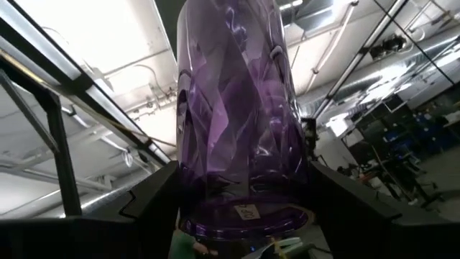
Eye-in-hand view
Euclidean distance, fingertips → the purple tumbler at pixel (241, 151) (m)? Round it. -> 0.02 meters
